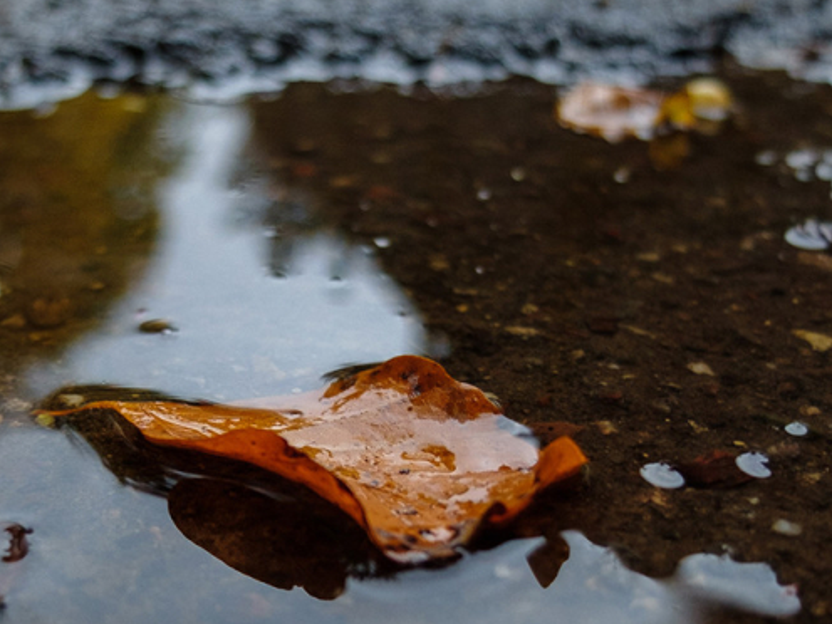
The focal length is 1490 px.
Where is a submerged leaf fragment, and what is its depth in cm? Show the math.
Location: (373, 452)
Edge pixels: (59, 411), (569, 478)
Span in pixels = sqrt((569 - 59)^2 + (478 - 411)^2) = 514 px
Real span: about 8.0 cm
Distance = focal length * real span / span in pixels = 1490 * 8.0 / 514 = 23.2 cm
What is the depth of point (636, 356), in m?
0.271
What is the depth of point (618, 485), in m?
0.236
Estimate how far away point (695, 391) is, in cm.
26.2
